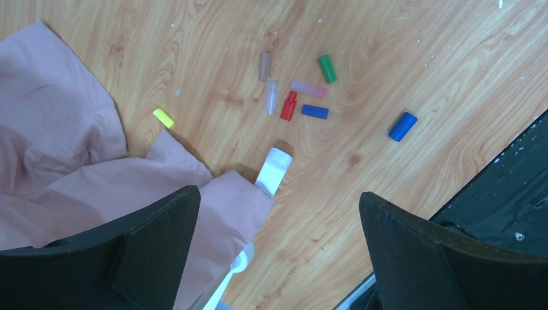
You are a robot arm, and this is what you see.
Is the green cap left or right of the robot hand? right
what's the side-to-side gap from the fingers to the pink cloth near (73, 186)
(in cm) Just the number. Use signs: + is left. 30
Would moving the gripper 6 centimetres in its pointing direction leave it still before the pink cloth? Yes.
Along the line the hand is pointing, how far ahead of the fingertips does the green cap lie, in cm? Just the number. 19
